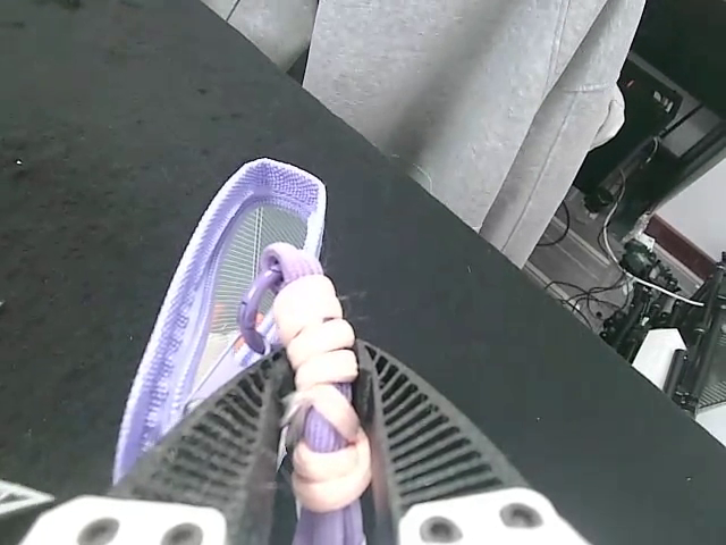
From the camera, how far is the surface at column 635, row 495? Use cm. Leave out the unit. 38.0
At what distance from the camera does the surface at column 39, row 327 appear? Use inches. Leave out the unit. 12.6
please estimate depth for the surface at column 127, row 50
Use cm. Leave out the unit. 43.7
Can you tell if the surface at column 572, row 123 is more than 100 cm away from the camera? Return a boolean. False
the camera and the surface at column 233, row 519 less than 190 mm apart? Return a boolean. True
